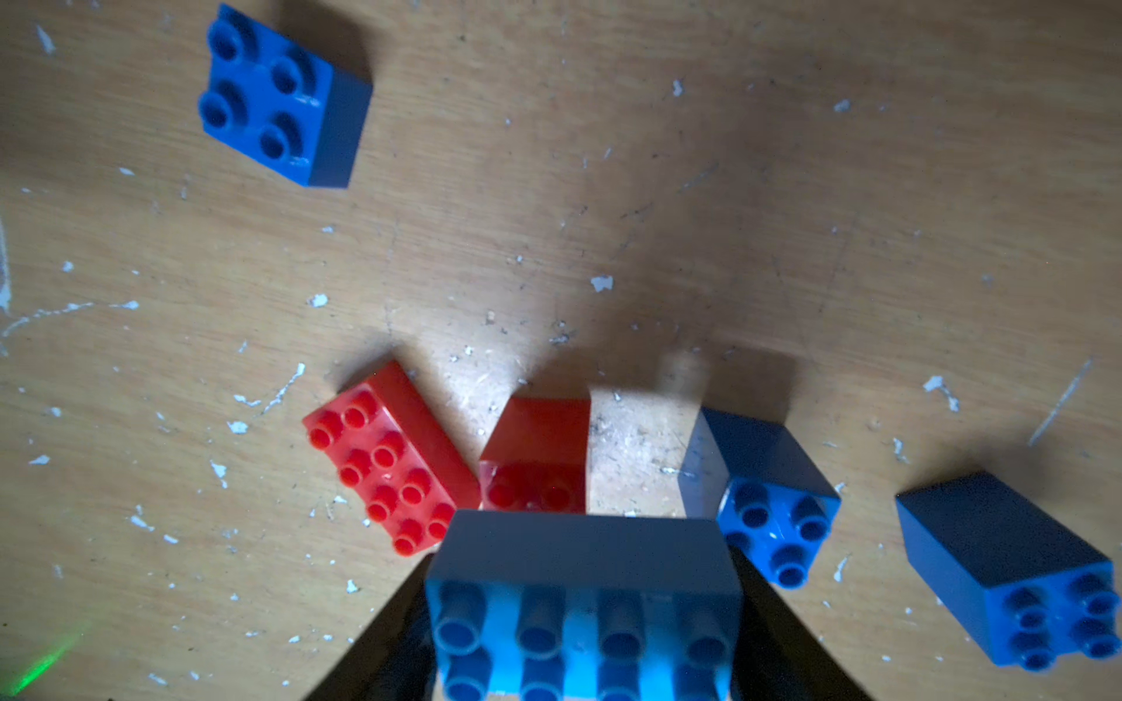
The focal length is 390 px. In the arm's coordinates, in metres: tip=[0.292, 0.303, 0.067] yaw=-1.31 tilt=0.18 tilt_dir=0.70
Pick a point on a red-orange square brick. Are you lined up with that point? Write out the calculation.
Red-orange square brick: pixel (534, 460)
Spot straight below the gripper: (569, 572)
Offset right in the image: about -0.012 m
Offset up in the image: about 0.014 m
Image right, in the arm's axes = (cos(yaw), sin(yaw)) = (cos(-1.31), sin(-1.31)) = (0.258, -0.966)
Image up, in the arm's axes = (-sin(yaw), cos(yaw)) = (0.966, 0.258)
Move = offset right * image right + offset up * image up = -0.012 * (0.258, -0.966) + 0.014 * (0.966, 0.258) = (0.010, 0.015) m
New position = tip + move = (0.292, 0.303) + (0.010, 0.015) = (0.302, 0.318) m
Distance to move = sqrt(0.010^2 + 0.015^2) = 0.018 m
Lined up (within 0.02 m)? 0.018 < 0.02, so yes
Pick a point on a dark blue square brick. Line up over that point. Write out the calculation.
Dark blue square brick: pixel (770, 503)
Spot straight below the gripper: (569, 572)
Offset right in the image: about 0.054 m
Offset up in the image: about 0.007 m
Image right, in the arm's axes = (cos(yaw), sin(yaw)) = (cos(-1.31), sin(-1.31)) = (0.258, -0.966)
Image up, in the arm's axes = (-sin(yaw), cos(yaw)) = (0.966, 0.258)
Move = offset right * image right + offset up * image up = 0.054 * (0.258, -0.966) + 0.007 * (0.966, 0.258) = (0.021, -0.050) m
New position = tip + move = (0.292, 0.303) + (0.021, -0.050) = (0.313, 0.253) m
Distance to move = sqrt(0.021^2 + (-0.050)^2) = 0.054 m
Lined up before the move (within 0.02 m)? 0.054 >= 0.02, so no
